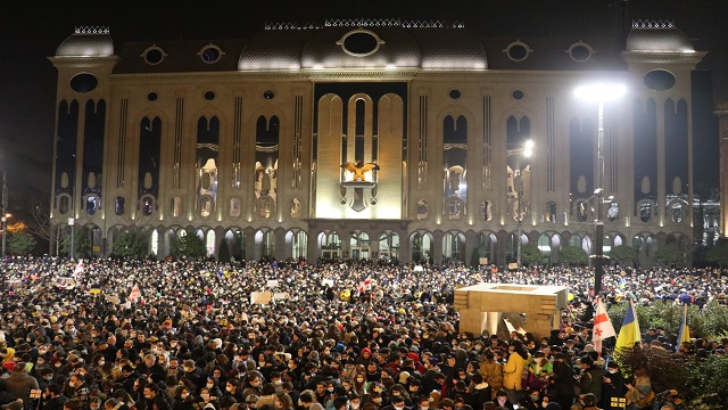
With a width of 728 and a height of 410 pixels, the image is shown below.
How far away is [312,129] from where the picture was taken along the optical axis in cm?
6169

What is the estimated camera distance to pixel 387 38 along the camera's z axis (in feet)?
201

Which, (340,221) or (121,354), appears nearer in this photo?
(121,354)

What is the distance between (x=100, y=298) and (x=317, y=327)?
455 inches

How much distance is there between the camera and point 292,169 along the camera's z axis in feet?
205

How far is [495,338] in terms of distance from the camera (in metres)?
14.8

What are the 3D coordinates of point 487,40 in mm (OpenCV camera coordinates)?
(11636, -15497, 62906)

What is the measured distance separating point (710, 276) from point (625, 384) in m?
36.0

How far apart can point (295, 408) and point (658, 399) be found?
6.14 meters

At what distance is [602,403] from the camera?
1143 centimetres

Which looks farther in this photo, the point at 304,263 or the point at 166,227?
the point at 166,227

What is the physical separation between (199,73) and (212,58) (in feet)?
7.58

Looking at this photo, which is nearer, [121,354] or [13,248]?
[121,354]

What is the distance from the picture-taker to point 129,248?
5956 centimetres

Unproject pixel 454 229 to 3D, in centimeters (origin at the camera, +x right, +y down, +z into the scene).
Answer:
(820, 222, 6053)

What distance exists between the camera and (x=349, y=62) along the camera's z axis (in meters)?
61.0

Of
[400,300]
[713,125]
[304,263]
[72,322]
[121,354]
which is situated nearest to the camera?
[121,354]

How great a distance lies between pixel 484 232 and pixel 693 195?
18.6m

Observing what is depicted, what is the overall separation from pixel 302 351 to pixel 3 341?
6794mm

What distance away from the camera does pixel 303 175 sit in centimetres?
6206

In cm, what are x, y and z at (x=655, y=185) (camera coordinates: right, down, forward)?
(2581, -176, 5903)

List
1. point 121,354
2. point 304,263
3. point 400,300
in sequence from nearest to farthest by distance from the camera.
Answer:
1. point 121,354
2. point 400,300
3. point 304,263

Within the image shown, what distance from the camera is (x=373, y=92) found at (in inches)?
2415
